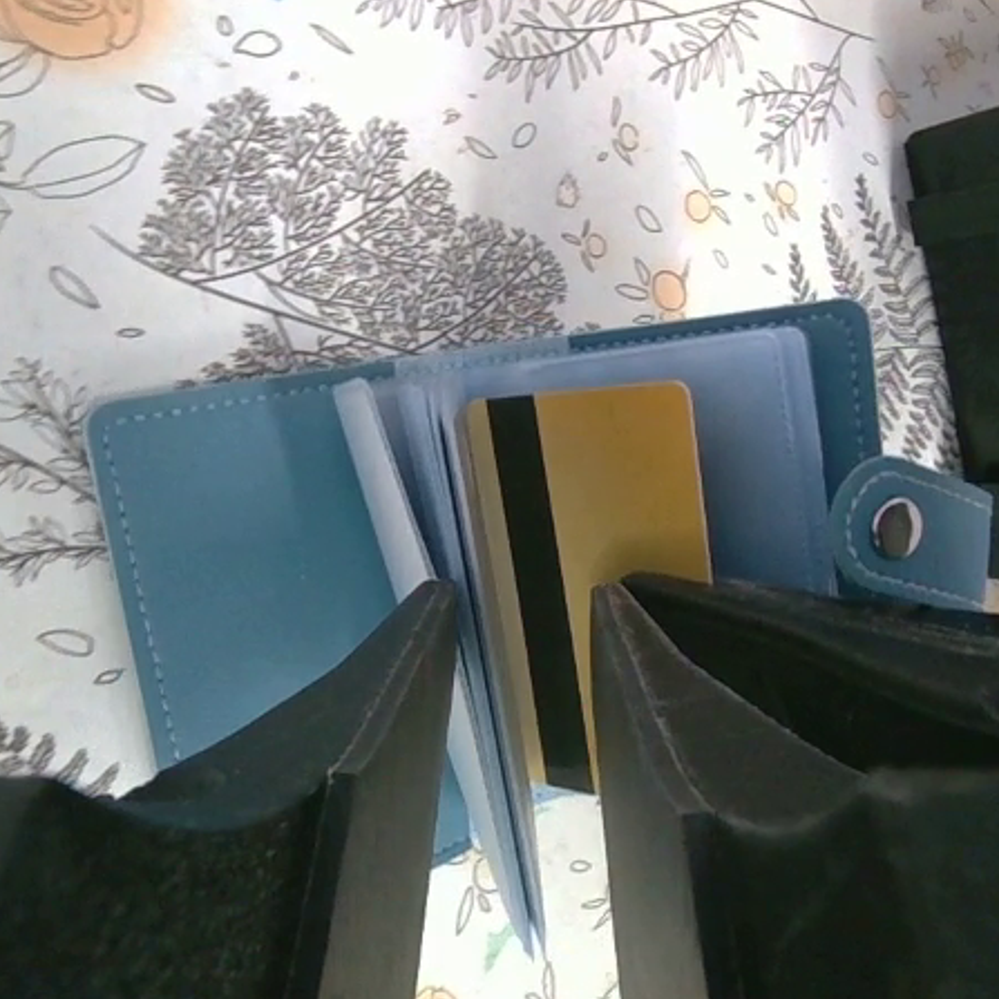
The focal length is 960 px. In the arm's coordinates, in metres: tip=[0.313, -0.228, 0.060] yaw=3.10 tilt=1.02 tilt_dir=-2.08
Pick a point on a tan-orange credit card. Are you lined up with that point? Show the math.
Tan-orange credit card: pixel (584, 454)
Going straight down, the gripper lands at: (476, 593)
Gap right in the image ≈ 0.016 m
Gap up in the image ≈ 0.024 m
Image right, in the arm's axes = (cos(yaw), sin(yaw)) = (cos(3.10), sin(3.10)) = (-0.999, 0.042)
Image up, in the arm's axes = (-sin(yaw), cos(yaw)) = (-0.042, -0.999)
Move = gap right · image right + gap up · image up = 0.016 · (-0.999, 0.042) + 0.024 · (-0.042, -0.999) = (-0.017, -0.023) m
Goal = tip + move = (0.313, -0.228) + (-0.017, -0.023) = (0.296, -0.251) m
Length of the move = √((-0.017)² + (-0.023)²) = 0.029 m
Lined up (within 0.02 m)? 0.029 ≥ 0.02, so no
